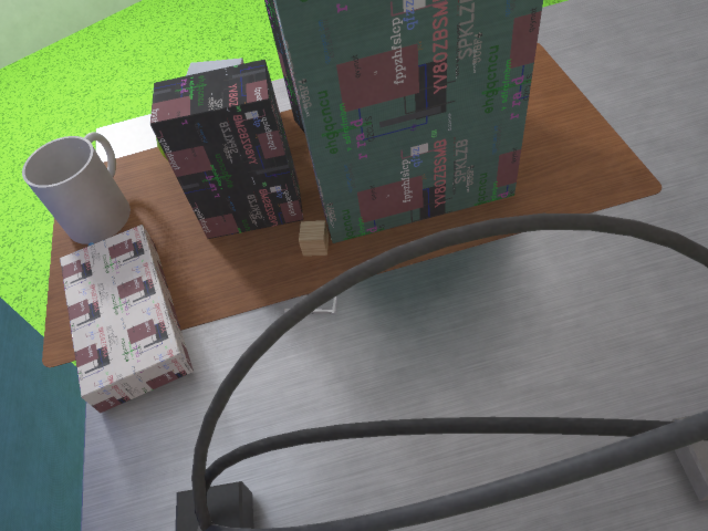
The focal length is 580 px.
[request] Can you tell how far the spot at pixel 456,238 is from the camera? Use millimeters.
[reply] around 289 mm
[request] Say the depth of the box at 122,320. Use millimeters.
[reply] around 547 mm
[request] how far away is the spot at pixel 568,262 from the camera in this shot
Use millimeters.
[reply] around 574 mm
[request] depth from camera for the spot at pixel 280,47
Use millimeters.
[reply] around 648 mm
